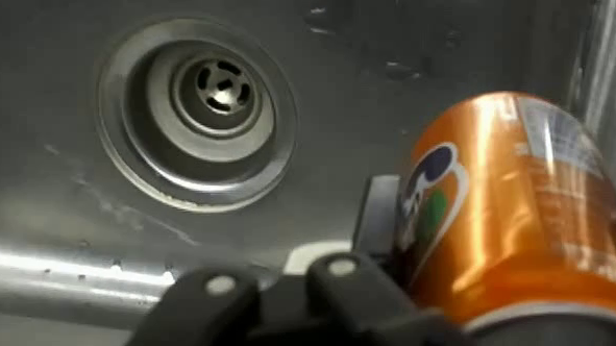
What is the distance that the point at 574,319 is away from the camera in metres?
0.120

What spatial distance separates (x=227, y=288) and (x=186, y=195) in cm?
33.8

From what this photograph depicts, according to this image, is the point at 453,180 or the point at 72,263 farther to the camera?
the point at 72,263

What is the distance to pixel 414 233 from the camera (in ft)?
0.513

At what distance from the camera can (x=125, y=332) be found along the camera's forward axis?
458mm

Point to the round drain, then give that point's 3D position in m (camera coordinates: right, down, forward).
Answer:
(199, 114), at (-0.060, -0.034, 0.439)

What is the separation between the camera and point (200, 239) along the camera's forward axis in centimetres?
45.8

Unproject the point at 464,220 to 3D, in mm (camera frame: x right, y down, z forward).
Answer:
(30, 9, 146)

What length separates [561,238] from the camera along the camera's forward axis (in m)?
0.133

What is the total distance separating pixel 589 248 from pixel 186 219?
0.345 meters

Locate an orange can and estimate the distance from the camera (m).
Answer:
[517,193], 0.146 m

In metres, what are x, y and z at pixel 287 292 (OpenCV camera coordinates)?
(-0.003, 0.019, 0.126)

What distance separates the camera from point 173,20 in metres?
0.398

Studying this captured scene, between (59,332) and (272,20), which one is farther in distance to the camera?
(59,332)

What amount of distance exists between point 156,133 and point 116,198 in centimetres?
4.6

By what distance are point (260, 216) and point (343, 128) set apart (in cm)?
7.7

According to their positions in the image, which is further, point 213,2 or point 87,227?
point 87,227

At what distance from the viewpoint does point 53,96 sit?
0.429 m

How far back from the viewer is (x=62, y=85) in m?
0.426
